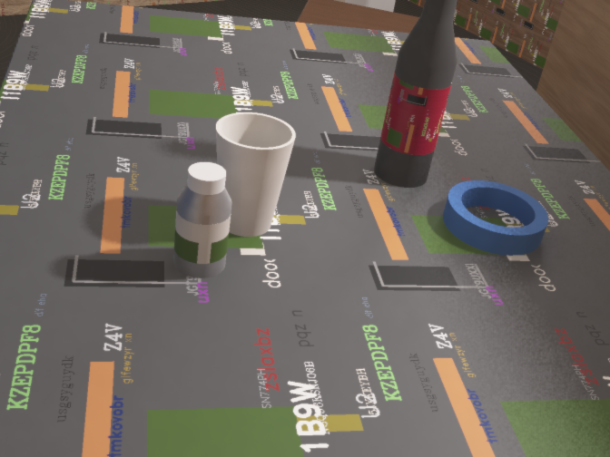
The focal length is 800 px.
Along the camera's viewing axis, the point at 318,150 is 35.5 inches out.
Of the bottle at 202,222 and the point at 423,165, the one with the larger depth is the point at 423,165.
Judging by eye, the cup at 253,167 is 27.1 inches from the camera.
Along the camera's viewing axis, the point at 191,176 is 25.1 inches out.
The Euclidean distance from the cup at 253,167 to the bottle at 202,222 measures 2.9 inches.
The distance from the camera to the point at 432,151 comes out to 33.4 inches.
